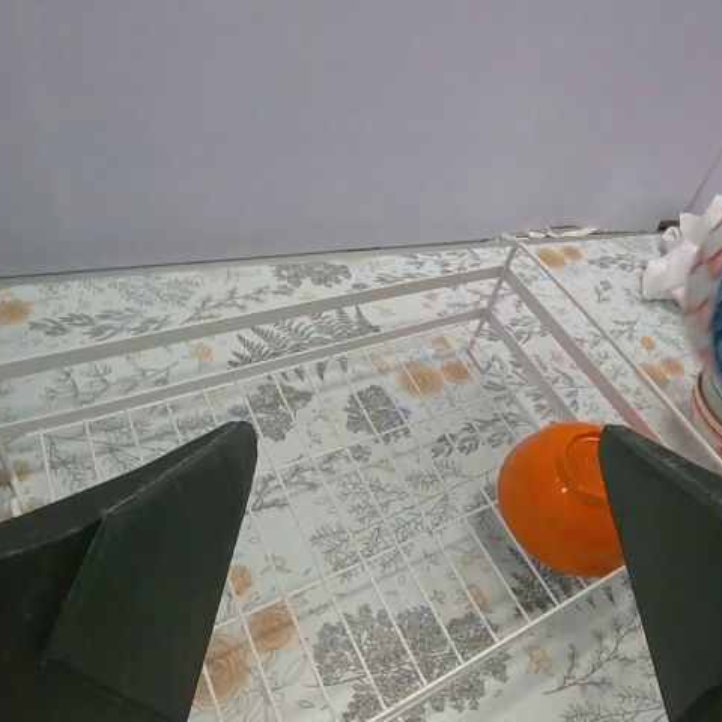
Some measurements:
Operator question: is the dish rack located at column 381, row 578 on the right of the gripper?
nope
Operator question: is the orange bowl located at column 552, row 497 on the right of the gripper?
yep
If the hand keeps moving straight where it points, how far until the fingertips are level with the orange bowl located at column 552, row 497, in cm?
About 10.1 cm.
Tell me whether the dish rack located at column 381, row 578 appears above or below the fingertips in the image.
Below.
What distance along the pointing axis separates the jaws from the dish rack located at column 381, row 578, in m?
0.069 m.
